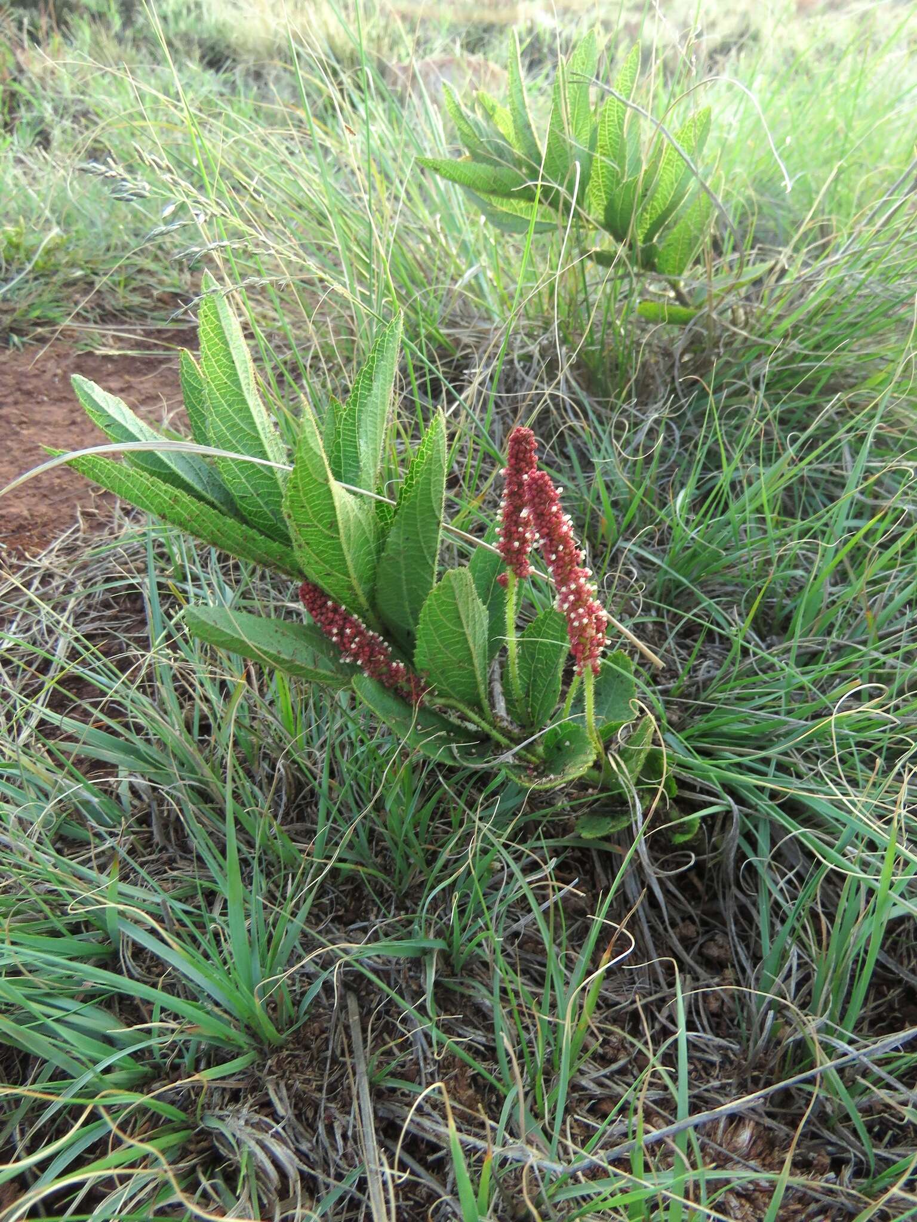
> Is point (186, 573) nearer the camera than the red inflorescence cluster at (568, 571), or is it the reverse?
red inflorescence cluster at (568, 571)
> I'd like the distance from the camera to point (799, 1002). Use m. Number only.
0.525
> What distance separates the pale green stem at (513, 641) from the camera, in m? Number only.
0.479
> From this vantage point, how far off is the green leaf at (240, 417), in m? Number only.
0.471
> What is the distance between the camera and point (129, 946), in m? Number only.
0.522
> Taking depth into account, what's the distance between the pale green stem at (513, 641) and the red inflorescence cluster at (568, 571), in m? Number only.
0.042
